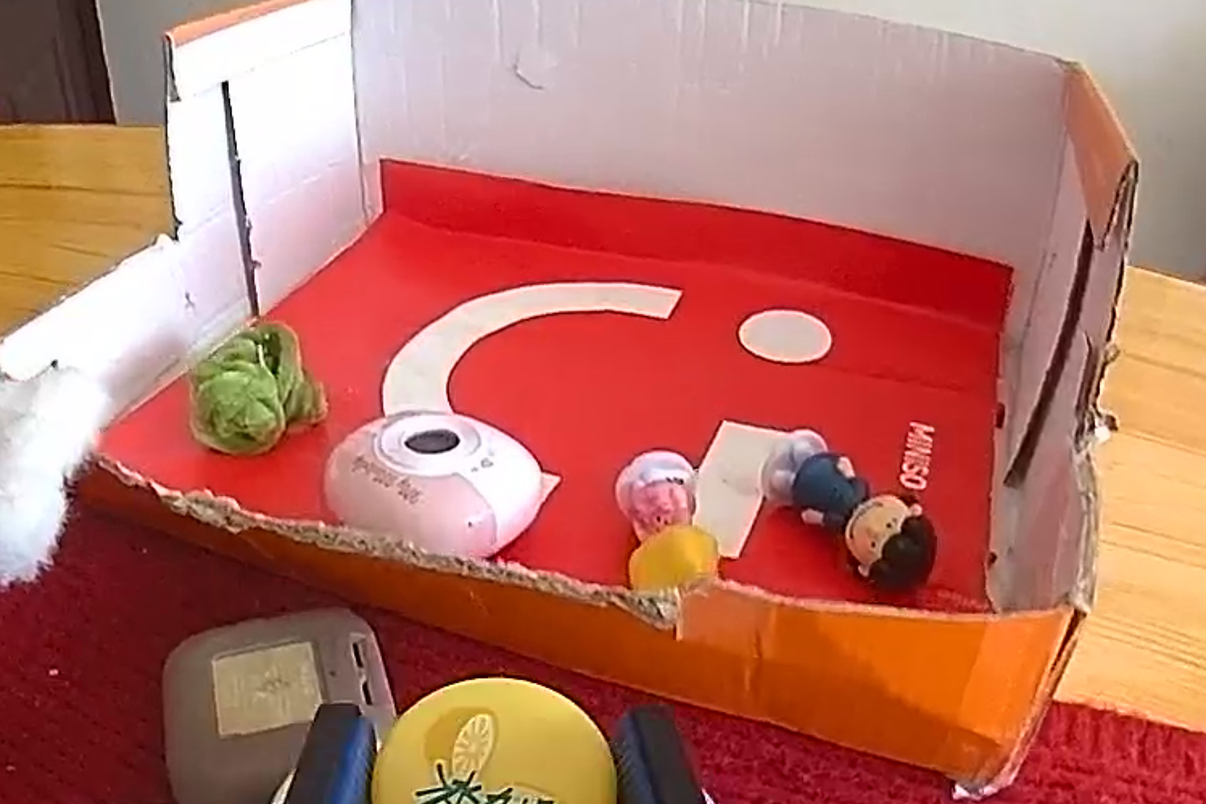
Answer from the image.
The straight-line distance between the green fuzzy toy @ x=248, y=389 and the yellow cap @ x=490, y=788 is 18.2 centimetres.
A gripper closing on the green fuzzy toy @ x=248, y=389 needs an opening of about 3.7 centimetres.
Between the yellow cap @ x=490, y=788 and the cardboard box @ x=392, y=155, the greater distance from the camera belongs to the cardboard box.
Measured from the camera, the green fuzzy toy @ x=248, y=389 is 26.8 centimetres away.
